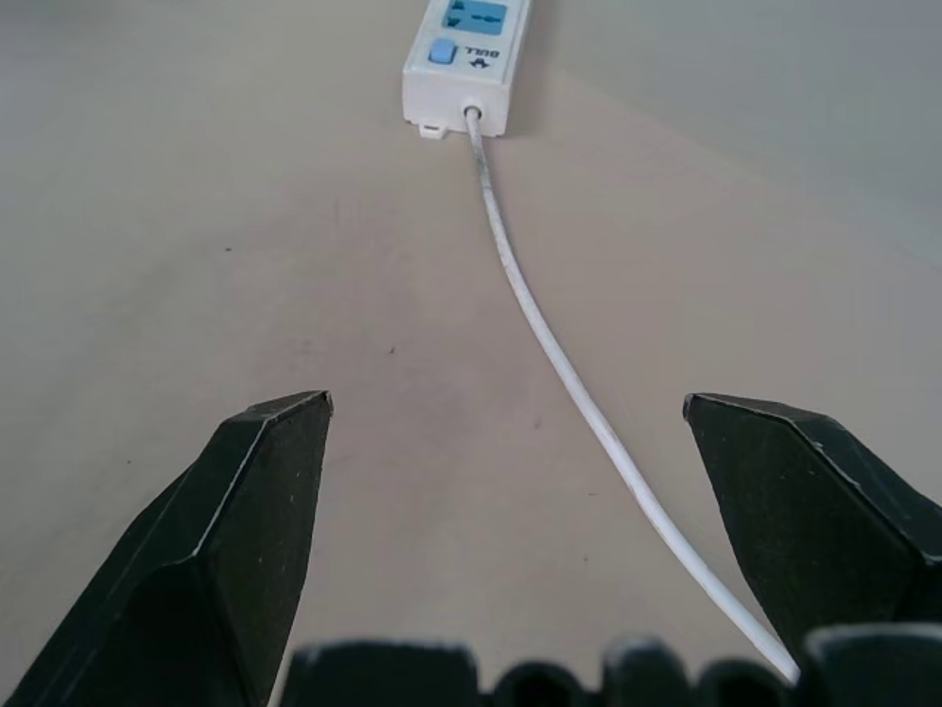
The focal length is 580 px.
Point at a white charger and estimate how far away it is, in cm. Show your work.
Pixel: (459, 67)
Edge pixels: (409, 54), (513, 76)
Span in pixels = √((513 - 409)² + (76 - 54)²) = 106 px
Physical span ≈ 5.8 cm
Distance = focal length · physical span / span in pixels = 580 · 5.8 / 106 = 31.7 cm
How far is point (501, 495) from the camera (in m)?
0.217
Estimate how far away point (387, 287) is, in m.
0.265
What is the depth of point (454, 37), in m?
0.327
